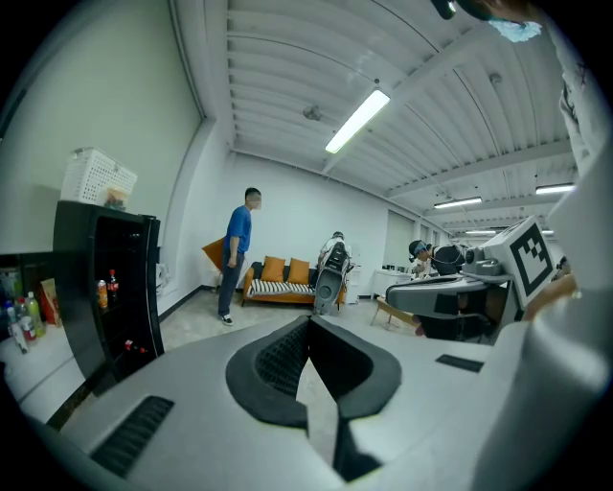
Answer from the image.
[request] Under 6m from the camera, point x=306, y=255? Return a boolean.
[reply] true
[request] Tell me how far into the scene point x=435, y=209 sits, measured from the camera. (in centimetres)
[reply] about 350.3cm
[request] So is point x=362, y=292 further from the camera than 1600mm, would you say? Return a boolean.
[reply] true
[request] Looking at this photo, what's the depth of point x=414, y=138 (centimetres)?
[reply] about 159.3cm
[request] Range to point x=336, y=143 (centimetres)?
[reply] about 174.0cm
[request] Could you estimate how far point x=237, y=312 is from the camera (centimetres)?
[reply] about 178.8cm
